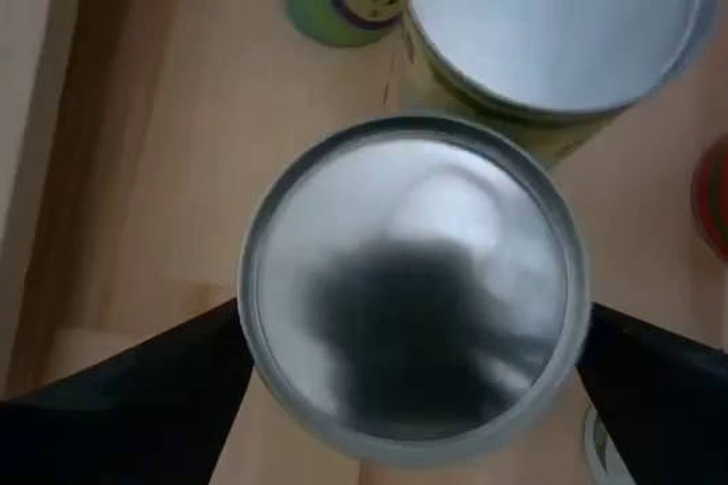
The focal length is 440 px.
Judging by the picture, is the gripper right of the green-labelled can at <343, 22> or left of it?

Right

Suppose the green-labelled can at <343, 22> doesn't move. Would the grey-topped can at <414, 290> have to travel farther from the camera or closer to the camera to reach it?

Farther

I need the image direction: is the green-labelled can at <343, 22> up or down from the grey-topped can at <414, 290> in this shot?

Up

